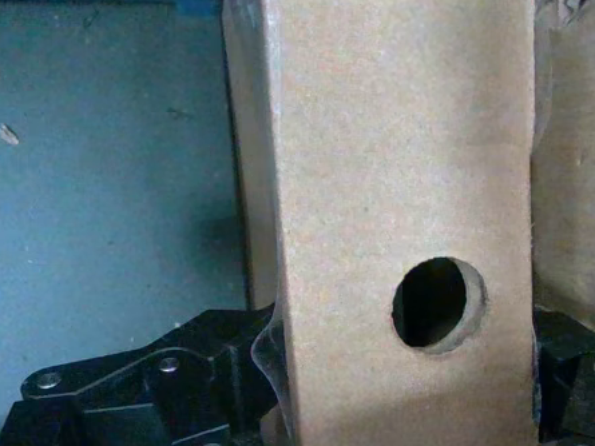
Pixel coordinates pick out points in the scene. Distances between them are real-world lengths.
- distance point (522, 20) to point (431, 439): 8.6 cm
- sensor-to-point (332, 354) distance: 11.0 cm
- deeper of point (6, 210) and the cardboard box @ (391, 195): point (6, 210)
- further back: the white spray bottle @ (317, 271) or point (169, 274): not in view
